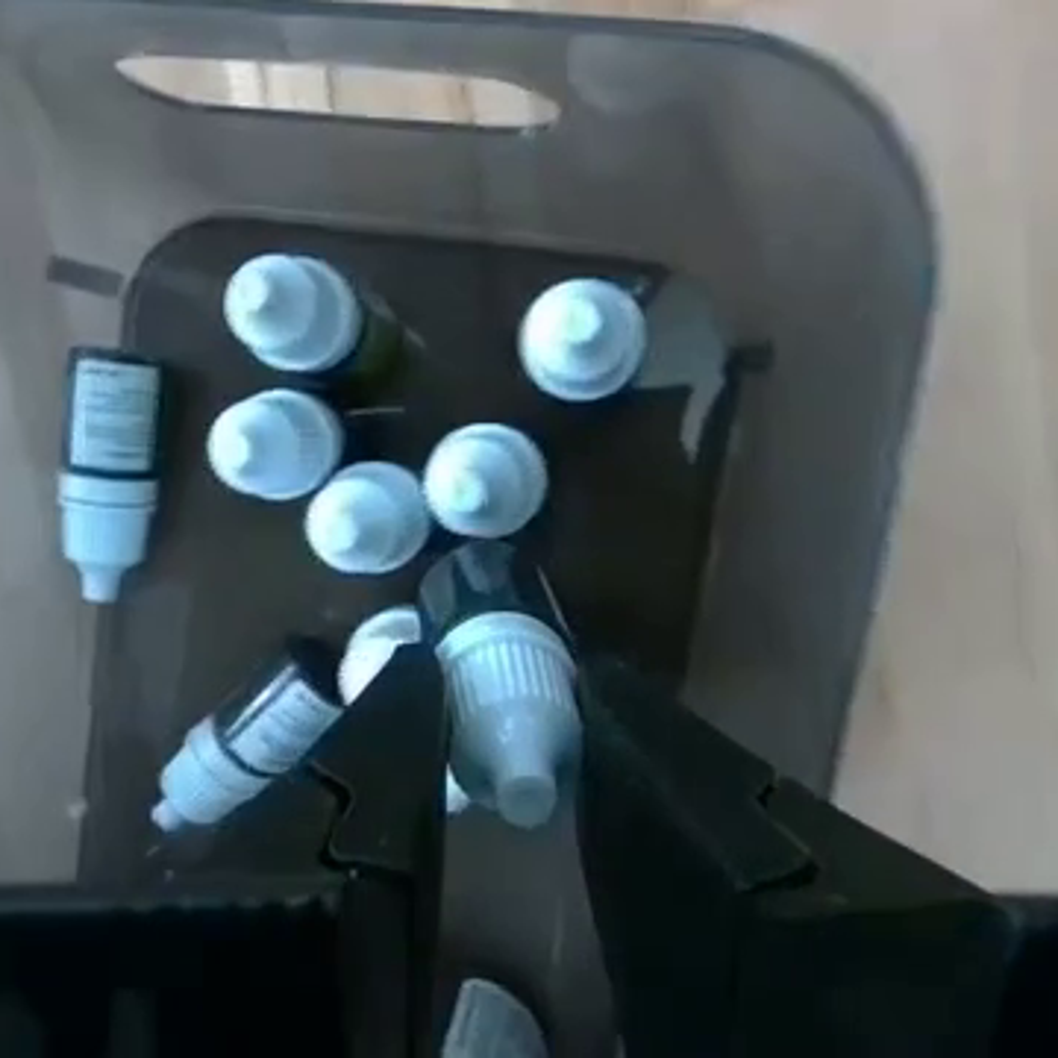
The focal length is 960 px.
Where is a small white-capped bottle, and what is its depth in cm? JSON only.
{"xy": [277, 439], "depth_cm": 15.8}
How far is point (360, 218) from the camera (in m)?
0.182
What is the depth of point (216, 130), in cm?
18.6
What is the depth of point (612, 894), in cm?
8.4
